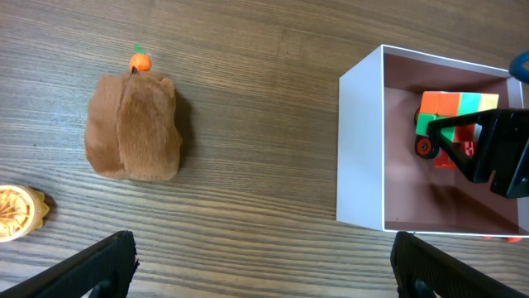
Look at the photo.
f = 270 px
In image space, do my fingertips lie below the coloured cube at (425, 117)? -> yes
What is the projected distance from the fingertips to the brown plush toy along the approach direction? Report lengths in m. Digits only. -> 0.129
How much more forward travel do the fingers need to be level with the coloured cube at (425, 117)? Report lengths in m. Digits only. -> 0.235
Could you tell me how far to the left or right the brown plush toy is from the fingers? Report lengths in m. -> left by 0.107
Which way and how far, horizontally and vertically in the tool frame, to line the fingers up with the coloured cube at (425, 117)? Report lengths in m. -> right by 0.193, down by 0.034
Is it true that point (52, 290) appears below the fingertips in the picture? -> yes
